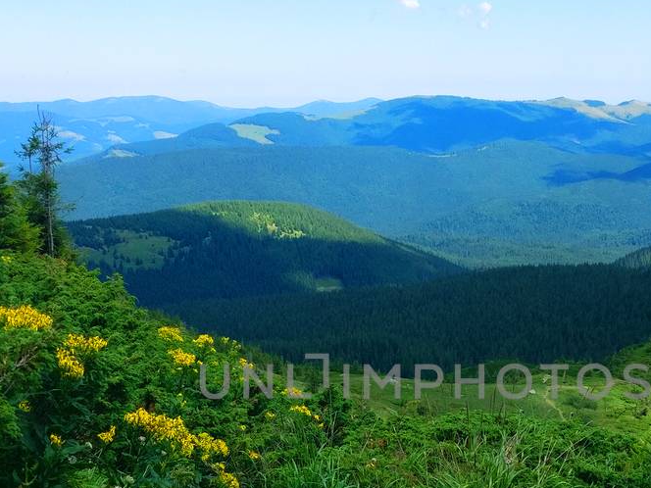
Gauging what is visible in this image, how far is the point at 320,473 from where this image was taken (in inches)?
301

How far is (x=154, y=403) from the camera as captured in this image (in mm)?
7111

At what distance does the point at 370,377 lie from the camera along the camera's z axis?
18550 mm

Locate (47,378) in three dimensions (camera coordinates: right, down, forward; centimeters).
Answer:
(-138, 69, 484)

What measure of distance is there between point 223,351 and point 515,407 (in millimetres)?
3772

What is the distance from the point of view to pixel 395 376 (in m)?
18.7

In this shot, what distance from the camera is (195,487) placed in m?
7.11

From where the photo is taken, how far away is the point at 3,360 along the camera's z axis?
4589mm

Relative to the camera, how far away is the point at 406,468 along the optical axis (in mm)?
8381

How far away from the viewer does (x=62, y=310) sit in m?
7.68

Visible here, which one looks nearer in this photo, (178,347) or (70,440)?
(70,440)

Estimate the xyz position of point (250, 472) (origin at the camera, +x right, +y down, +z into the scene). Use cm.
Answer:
(-62, 192, 779)

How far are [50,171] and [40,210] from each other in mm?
3226

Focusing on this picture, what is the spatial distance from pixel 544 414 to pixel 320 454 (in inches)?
158

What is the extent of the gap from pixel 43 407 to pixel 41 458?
26 cm

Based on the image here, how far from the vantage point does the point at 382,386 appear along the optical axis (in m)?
28.2

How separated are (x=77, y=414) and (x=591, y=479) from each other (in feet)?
17.1

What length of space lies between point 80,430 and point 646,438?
780cm

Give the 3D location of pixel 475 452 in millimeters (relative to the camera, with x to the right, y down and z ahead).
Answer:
(1417, 1977, 8694)
